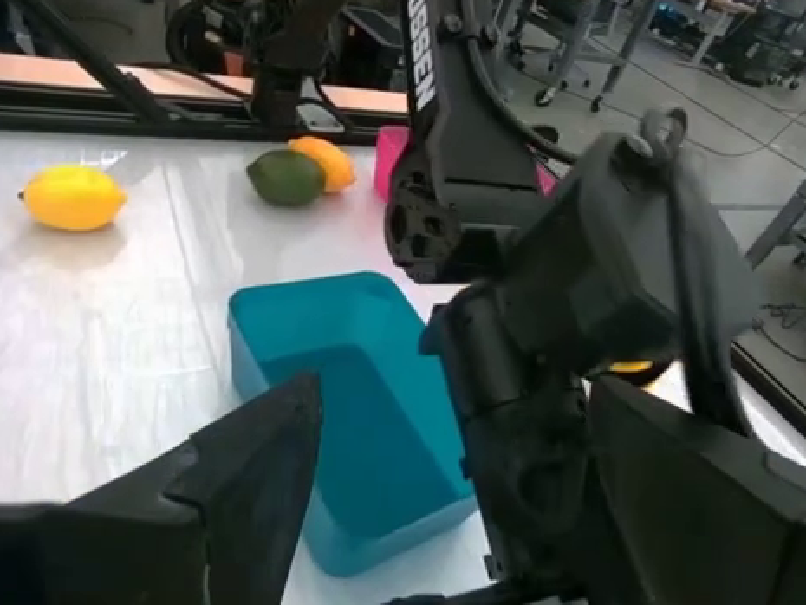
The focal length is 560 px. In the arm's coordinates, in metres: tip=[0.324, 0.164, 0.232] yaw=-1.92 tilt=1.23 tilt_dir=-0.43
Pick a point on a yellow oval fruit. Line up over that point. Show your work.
Yellow oval fruit: pixel (71, 196)
Going straight down, the gripper lands: below the image
Error right in the image ≈ -0.241 m
Error up in the image ≈ 0.312 m
Image right, in the arm's axes = (cos(yaw), sin(yaw)) = (cos(-1.92), sin(-1.92)) = (-0.342, -0.940)
Image up, in the arm's axes = (-sin(yaw), cos(yaw)) = (0.940, -0.342)
Move = error right · image right + error up · image up = -0.241 · (-0.342, -0.940) + 0.312 · (0.940, -0.342) = (0.376, 0.120) m
Target = tip + move = (0.324, 0.164) + (0.376, 0.120) = (0.700, 0.284) m
Length of the move = √(0.376² + 0.120²) = 0.395 m
Lined up before moving (within 0.02 m)? 0.395 ≥ 0.02, so no
